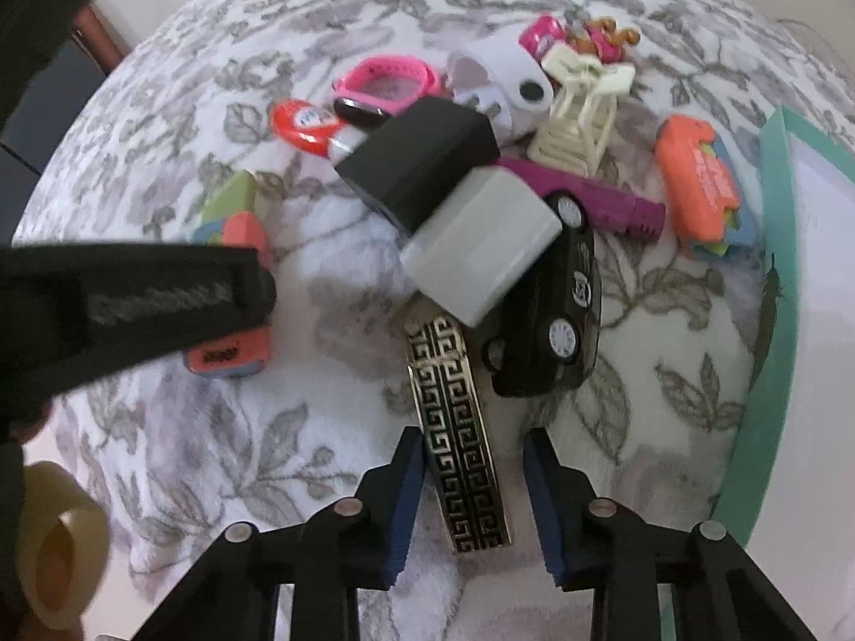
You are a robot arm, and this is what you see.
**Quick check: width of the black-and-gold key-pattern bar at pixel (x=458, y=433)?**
1.9cm

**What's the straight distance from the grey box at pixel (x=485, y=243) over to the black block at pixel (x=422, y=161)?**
4.3cm

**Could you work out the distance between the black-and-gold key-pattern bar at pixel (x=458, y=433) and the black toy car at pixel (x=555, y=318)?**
4.6cm

